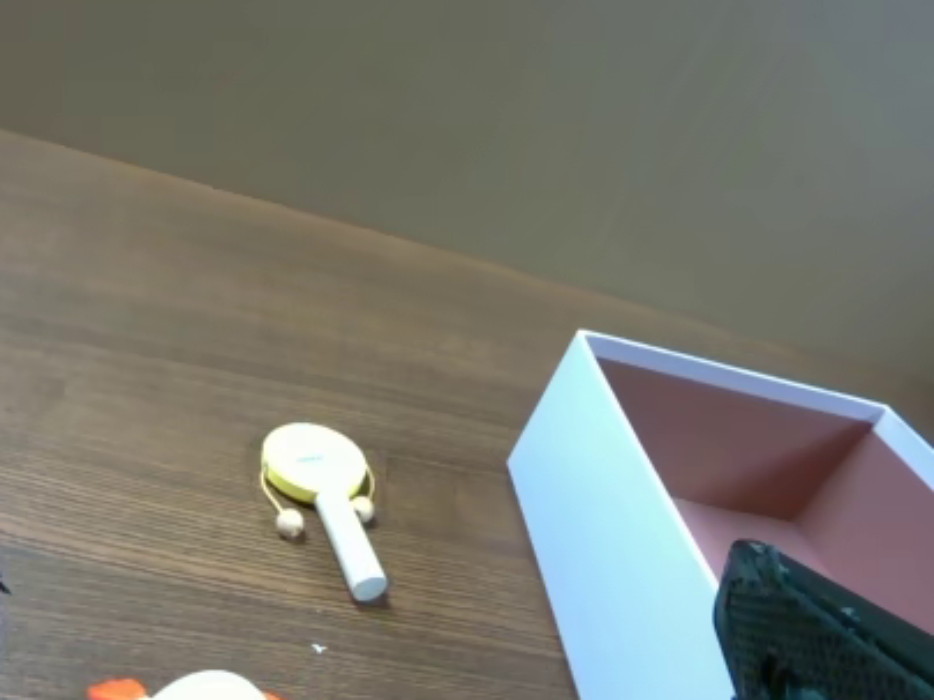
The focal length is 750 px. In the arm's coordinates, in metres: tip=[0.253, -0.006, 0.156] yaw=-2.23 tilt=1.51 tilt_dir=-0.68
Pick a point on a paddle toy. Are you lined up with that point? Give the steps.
Paddle toy: at (322, 481)
Spot straight below the gripper: below the image
Gap right in the image: about 0.030 m
Gap up in the image: about 0.190 m
Image right, in the arm's axes = (cos(yaw), sin(yaw)) = (cos(-2.23), sin(-2.23)) = (-0.612, -0.790)
Image up, in the arm's axes = (-sin(yaw), cos(yaw)) = (0.790, -0.612)
Move = gap right * image right + gap up * image up = 0.030 * (-0.612, -0.790) + 0.190 * (0.790, -0.612) = (0.132, -0.140) m
New position = tip + move = (0.253, -0.006) + (0.132, -0.140) = (0.385, -0.146) m
Length of the move = sqrt(0.132^2 + (-0.140)^2) = 0.192 m
Lined up (within 0.02 m)? 0.192 >= 0.02, so no
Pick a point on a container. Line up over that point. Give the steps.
Container: at (616, 518)
Spot straight below the gripper: below the image
Gap right in the image: about 0.142 m
Gap up in the image: about 0.157 m
Image right, in the arm's axes = (cos(yaw), sin(yaw)) = (cos(-2.23), sin(-2.23)) = (-0.612, -0.790)
Image up, in the arm's axes = (-sin(yaw), cos(yaw)) = (0.790, -0.612)
Move = gap right * image right + gap up * image up = 0.142 * (-0.612, -0.790) + 0.157 * (0.790, -0.612) = (0.037, -0.208) m
New position = tip + move = (0.253, -0.006) + (0.037, -0.208) = (0.290, -0.214) m
Length of the move = sqrt(0.037^2 + (-0.208)^2) = 0.211 m
Lined up before moving (within 0.02 m)? 0.211 >= 0.02, so no
